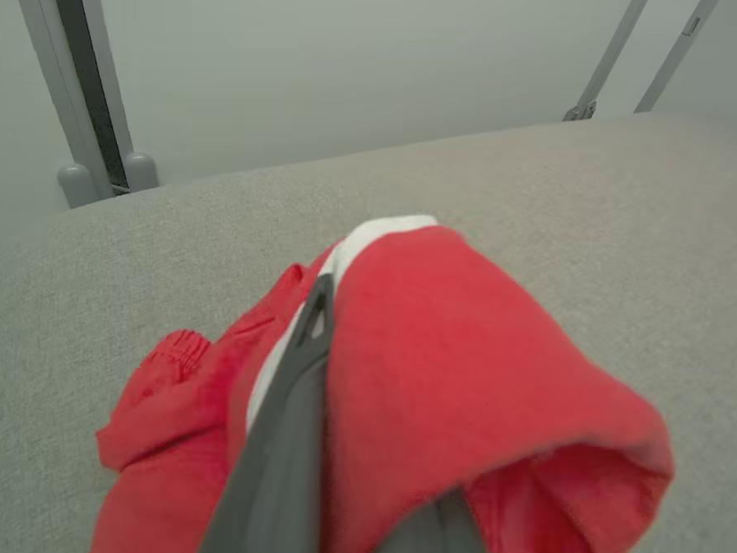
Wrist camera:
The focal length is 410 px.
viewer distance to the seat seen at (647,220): 14.1 in
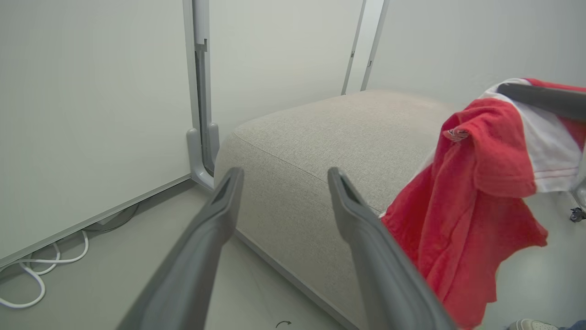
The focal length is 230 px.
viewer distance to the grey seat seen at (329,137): 18.0 in
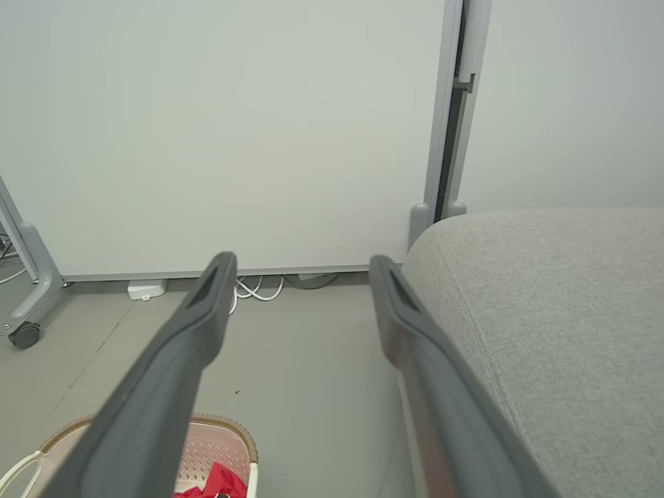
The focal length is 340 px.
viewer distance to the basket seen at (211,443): 17.7 in
